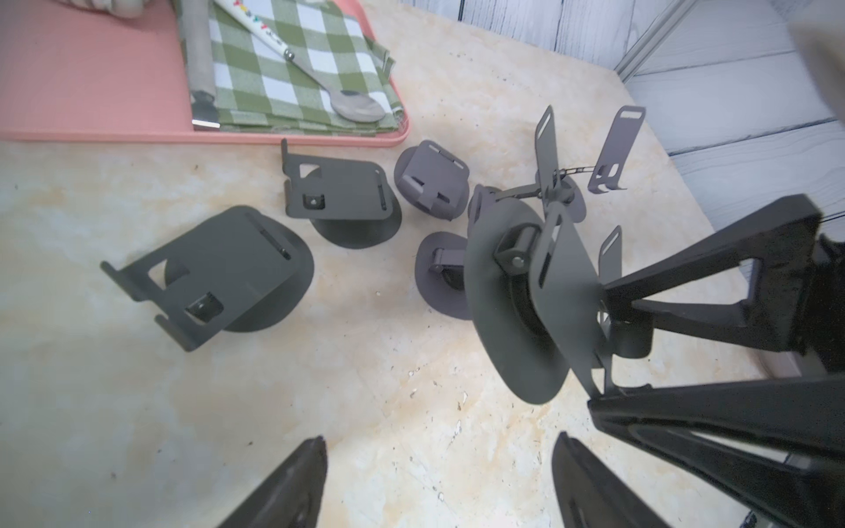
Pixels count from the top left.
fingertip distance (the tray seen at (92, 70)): 33 centimetres
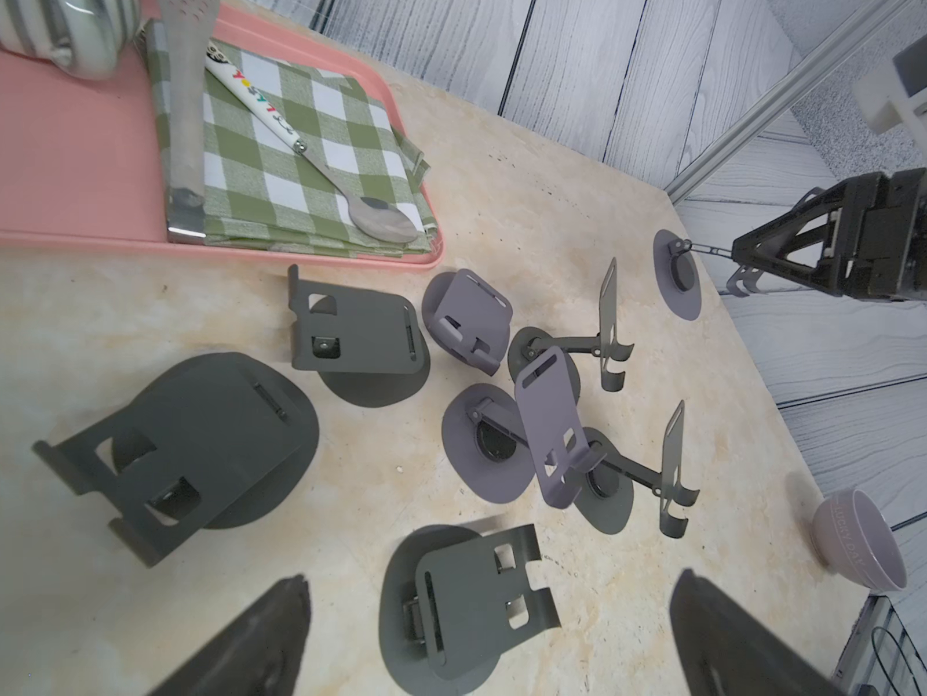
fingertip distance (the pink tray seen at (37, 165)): 28 centimetres
